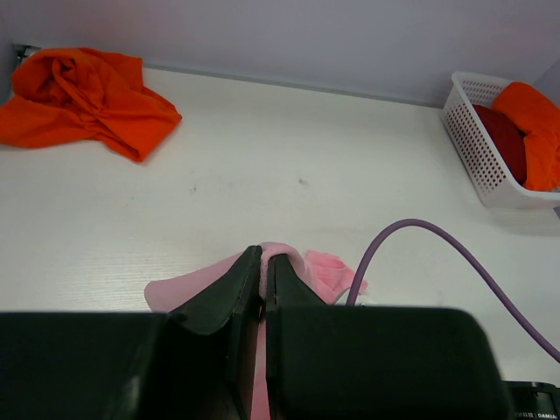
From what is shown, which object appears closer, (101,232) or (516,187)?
(101,232)

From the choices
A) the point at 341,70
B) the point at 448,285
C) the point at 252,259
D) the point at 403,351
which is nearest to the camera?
the point at 403,351

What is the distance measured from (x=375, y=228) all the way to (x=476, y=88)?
489 mm

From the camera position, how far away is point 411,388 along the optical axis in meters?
0.03

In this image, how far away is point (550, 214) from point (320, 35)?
647 millimetres

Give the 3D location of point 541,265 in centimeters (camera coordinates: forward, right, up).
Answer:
(67.2, 52.7, -10.0)

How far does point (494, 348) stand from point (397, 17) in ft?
2.61

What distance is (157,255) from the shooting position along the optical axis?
483 millimetres

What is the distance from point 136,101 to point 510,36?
2.631 ft

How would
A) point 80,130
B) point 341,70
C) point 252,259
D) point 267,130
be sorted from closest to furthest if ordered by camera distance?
point 252,259 → point 80,130 → point 267,130 → point 341,70

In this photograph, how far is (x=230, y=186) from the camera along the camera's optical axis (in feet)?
1.89

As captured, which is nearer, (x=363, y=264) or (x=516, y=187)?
(x=363, y=264)

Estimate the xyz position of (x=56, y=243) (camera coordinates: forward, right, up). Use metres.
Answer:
(0.456, -0.296, -0.038)

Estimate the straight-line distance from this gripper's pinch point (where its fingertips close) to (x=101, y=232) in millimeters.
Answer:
409

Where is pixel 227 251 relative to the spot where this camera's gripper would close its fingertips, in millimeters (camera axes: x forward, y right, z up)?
(365, -67, -37)

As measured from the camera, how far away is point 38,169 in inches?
19.76

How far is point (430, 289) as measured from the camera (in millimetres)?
575

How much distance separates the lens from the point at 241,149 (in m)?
0.62

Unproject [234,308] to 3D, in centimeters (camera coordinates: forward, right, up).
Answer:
(8.5, -1.0, -2.3)

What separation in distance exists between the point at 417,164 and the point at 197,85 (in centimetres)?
48.8

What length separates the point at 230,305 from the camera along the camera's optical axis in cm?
8.6

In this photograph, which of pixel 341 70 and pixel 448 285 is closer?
pixel 448 285

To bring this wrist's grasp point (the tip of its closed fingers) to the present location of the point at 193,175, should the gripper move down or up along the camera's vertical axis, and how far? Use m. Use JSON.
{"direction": "up", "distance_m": 0.083}

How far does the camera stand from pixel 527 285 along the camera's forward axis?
63.4 centimetres

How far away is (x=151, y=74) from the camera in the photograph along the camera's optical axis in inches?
26.08

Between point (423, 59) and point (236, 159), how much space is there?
50.6 centimetres

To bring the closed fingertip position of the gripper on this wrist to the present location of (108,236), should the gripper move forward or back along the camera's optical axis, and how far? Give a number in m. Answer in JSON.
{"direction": "forward", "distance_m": 0.330}
